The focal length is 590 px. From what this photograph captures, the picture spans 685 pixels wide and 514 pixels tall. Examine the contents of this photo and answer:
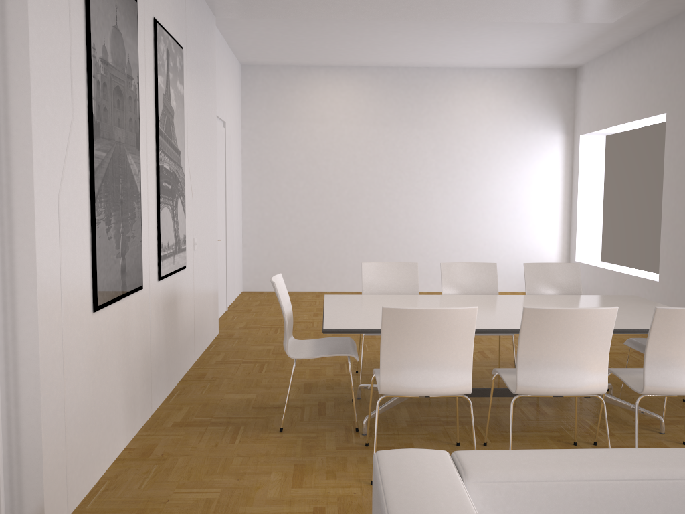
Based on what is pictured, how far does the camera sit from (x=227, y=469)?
3.18m

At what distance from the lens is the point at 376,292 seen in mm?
4906

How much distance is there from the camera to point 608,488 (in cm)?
129

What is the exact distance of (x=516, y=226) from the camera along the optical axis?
9.37 metres

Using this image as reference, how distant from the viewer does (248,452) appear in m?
3.40

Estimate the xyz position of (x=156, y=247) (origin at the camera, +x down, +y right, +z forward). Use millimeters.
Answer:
(23, -1276, 4062)

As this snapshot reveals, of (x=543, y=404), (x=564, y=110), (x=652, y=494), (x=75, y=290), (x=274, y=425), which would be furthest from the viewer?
(x=564, y=110)

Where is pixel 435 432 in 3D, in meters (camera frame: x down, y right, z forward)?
(1.17, 0.58, 3.72)

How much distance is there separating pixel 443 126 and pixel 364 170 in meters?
1.40

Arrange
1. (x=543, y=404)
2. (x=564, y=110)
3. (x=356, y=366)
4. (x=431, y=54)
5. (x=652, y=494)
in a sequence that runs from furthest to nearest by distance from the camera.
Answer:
(x=564, y=110), (x=431, y=54), (x=356, y=366), (x=543, y=404), (x=652, y=494)

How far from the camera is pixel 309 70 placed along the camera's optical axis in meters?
9.11

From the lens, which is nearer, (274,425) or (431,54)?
(274,425)

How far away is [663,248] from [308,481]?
5500 millimetres

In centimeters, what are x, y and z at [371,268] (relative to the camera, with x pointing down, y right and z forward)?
(20, 24, 495)

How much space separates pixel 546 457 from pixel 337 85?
27.3 feet

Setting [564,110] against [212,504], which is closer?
[212,504]

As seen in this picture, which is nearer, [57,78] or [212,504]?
[57,78]

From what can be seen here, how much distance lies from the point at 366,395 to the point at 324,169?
211 inches

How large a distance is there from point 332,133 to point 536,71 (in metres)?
3.30

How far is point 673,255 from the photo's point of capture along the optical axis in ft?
21.7

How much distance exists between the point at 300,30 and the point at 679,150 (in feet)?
14.9

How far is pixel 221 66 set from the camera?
24.3 feet

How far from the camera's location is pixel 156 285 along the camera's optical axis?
13.4ft
